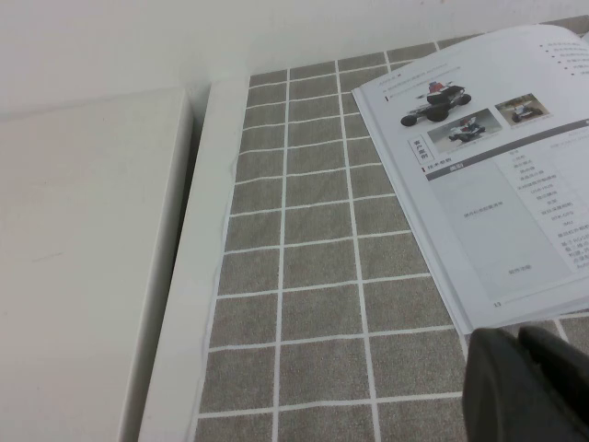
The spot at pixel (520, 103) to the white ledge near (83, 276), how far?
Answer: roughly 13.9 inches
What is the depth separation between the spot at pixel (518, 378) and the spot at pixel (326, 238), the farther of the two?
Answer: roughly 11.2 inches
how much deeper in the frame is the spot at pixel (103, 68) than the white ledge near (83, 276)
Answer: roughly 7.1 inches
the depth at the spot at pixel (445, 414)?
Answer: roughly 10.6 inches
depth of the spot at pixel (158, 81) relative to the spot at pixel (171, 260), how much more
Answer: roughly 6.9 inches
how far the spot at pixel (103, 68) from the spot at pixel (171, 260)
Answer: roughly 10.7 inches
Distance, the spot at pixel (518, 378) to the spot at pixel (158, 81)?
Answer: roughly 22.1 inches
